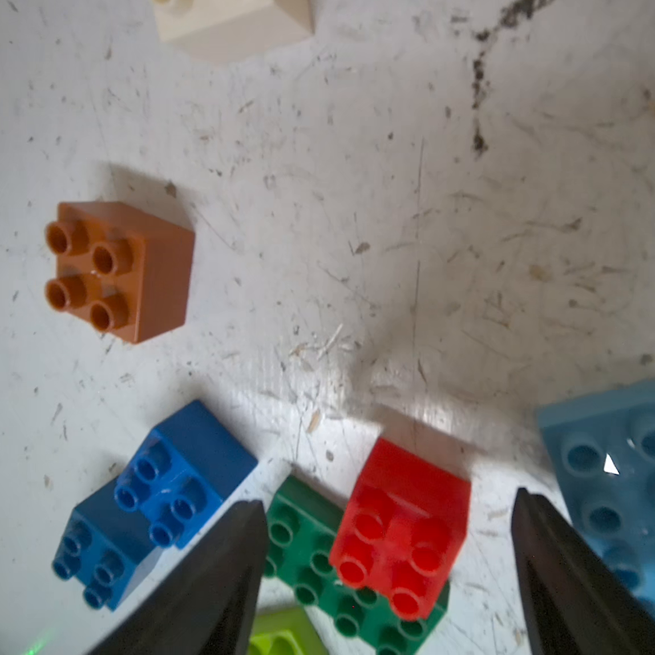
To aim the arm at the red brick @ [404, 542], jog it 0.6 cm to the right and 1.3 cm down.
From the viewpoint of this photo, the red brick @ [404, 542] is 10.5 cm away.
